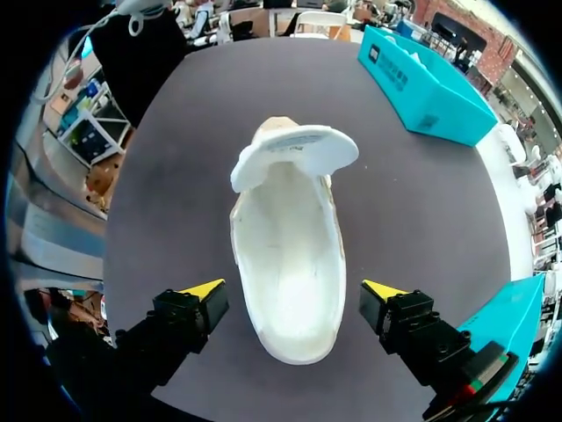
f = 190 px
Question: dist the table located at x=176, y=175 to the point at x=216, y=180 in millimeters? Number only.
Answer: 84

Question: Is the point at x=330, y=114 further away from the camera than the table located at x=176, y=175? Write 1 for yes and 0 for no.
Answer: 1

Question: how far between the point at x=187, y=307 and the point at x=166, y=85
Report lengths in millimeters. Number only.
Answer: 655

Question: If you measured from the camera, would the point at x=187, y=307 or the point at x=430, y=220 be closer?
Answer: point at x=187, y=307

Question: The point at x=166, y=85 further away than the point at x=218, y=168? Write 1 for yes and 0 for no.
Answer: 1

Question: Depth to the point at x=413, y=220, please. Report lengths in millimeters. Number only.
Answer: 249

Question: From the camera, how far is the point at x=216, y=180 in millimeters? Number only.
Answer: 261

